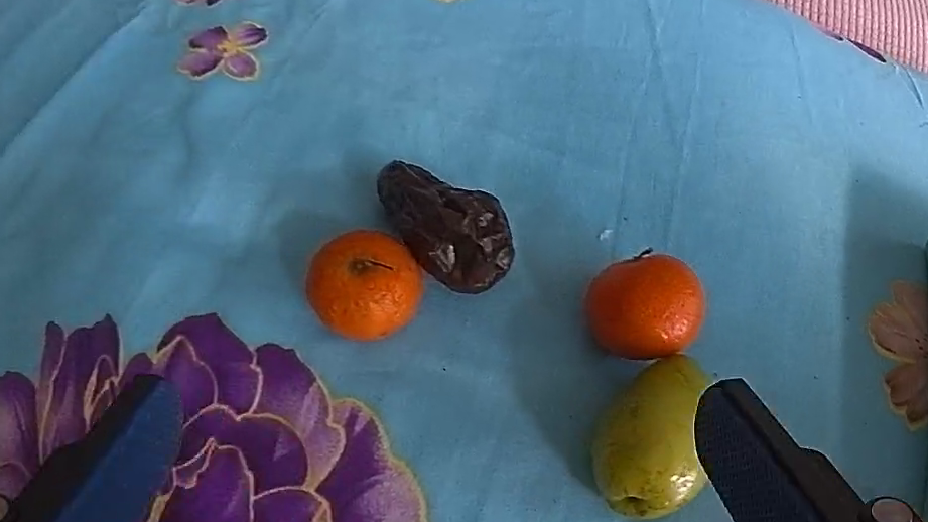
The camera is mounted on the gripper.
more distant: the green pear-shaped fruit or the round orange tangerine: the round orange tangerine
width of the round orange tangerine: 3.6 centimetres
the wrinkled dark brown date width: 3.0 centimetres
longest side of the wrinkled dark brown date: 4.9 centimetres
